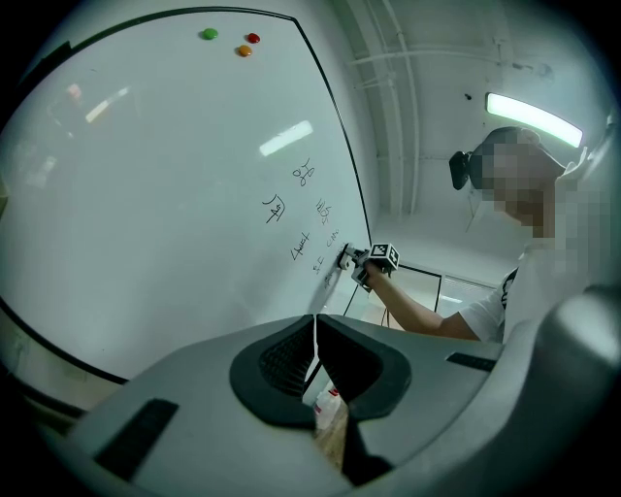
[request] For this image, determine the depth of point (440, 199).
[reply] Approximately 193.1 centimetres.
[request] For this image, determine the depth of point (372, 215).
[reply] Approximately 232.8 centimetres.
[request] For this image, determine the depth of point (296, 200).
[reply] Approximately 34.6 centimetres.
[request] For this image, determine the depth of point (280, 143).
[reply] Approximately 27.5 centimetres.
[request] For this image, determine the depth of point (424, 287).
[reply] Approximately 243.3 centimetres.
